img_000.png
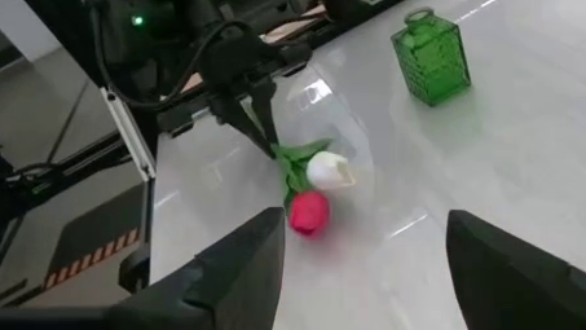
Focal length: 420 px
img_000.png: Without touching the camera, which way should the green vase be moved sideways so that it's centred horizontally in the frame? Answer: left
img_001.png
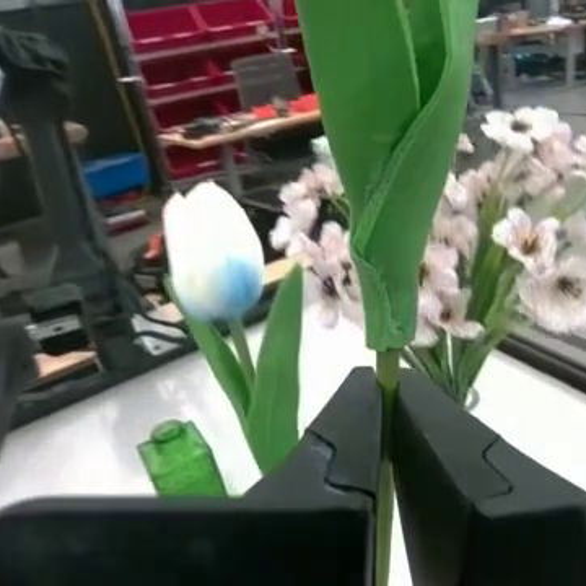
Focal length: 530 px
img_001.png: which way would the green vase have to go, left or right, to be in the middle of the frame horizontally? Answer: right
